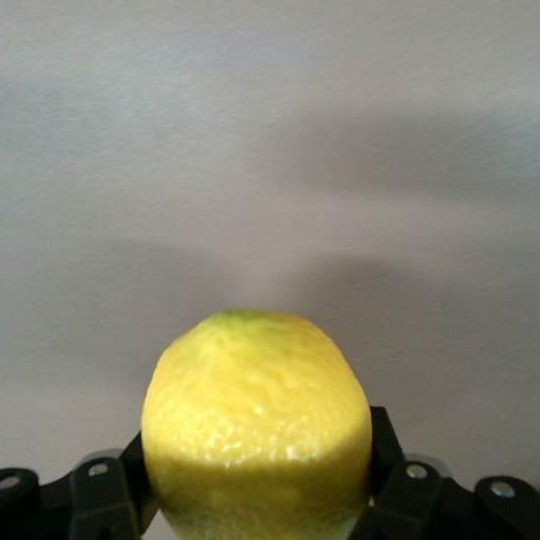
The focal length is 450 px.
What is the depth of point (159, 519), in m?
0.246
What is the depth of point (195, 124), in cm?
18.1
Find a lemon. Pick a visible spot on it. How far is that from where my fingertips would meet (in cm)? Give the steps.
Where the fingertips would meet: pixel (273, 437), depth ≈ 16.4 cm
Lemon: pixel (257, 419), depth ≈ 10.2 cm
Ahead = object depth - fingertip depth = 10.2 - 16.4 = -6.2 cm
Right of the fingertips ≈ 0.0 cm
Down from the fingertips ≈ -2.8 cm
Straight-line distance = √(ahead² + right² + down²) = √((-6.2)² + 0.0² + (-2.8)²) = 6.8 cm
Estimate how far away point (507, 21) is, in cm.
16.6
